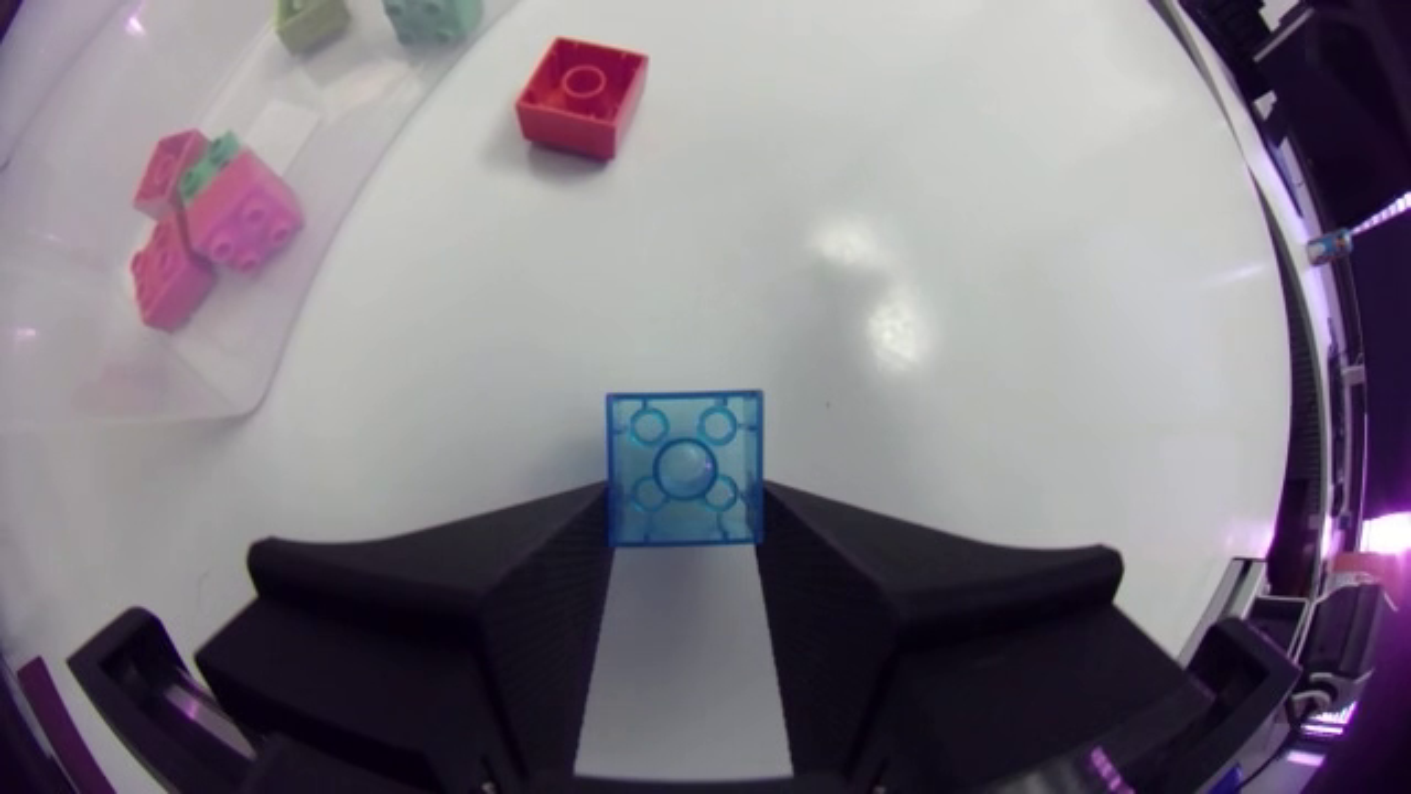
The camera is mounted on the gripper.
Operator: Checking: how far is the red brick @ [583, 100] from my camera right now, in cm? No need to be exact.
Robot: 13 centimetres
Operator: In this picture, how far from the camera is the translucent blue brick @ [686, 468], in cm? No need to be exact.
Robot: 10 centimetres
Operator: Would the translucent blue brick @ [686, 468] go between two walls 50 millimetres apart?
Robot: yes
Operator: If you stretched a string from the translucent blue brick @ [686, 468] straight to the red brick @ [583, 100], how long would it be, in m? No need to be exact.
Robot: 0.11 metres
